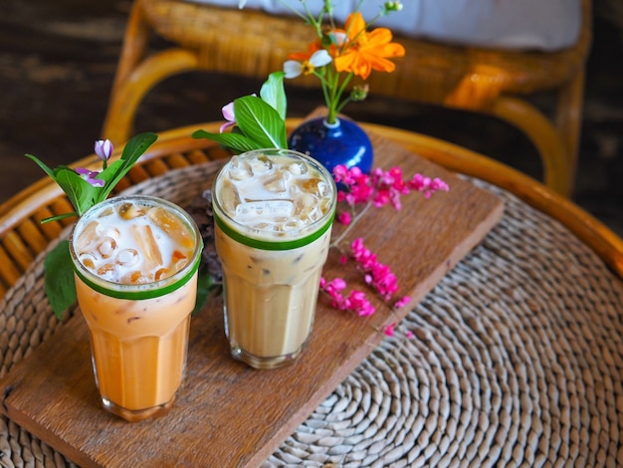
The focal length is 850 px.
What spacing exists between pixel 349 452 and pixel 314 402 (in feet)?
0.23

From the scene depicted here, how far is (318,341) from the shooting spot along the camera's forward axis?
937 mm

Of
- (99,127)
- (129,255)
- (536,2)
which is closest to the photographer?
(129,255)

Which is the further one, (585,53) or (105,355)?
(585,53)

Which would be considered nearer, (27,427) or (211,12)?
(27,427)

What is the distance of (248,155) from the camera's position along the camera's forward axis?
82 centimetres

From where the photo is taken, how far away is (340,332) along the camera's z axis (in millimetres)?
947

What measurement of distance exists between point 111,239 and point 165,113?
53.7 inches

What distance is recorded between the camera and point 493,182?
48.0 inches

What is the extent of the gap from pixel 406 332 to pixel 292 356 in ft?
0.58

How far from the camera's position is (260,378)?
35.2 inches

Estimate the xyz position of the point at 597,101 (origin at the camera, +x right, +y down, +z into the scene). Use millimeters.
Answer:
(716, -333, 2117)

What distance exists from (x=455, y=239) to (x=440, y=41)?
2.03 feet

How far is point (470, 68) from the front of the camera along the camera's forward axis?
4.97 feet

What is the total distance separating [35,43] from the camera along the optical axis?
2197 mm

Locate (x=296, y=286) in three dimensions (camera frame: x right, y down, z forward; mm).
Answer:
(-15, 51, 828)

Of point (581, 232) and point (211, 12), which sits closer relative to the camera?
point (581, 232)

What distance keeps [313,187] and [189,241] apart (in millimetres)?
128

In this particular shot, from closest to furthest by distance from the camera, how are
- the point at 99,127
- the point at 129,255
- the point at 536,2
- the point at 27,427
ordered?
the point at 129,255 → the point at 27,427 → the point at 536,2 → the point at 99,127

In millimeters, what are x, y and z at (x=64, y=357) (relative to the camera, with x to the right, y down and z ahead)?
(-262, 131, 896)

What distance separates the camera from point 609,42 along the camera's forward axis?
2184 mm

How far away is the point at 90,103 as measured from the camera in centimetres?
206

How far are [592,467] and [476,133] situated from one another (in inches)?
48.6
